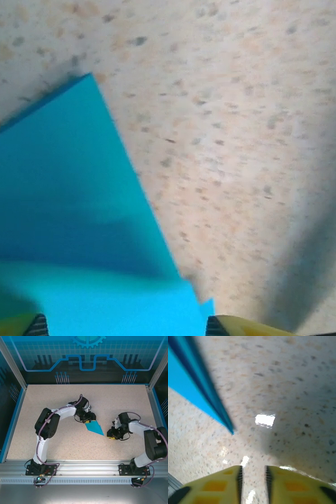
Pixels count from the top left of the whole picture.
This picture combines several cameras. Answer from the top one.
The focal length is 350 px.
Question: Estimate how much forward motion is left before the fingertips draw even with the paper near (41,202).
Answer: Approximately 0.015 meters.

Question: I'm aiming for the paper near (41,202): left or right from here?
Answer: It's left for the paper near (41,202).

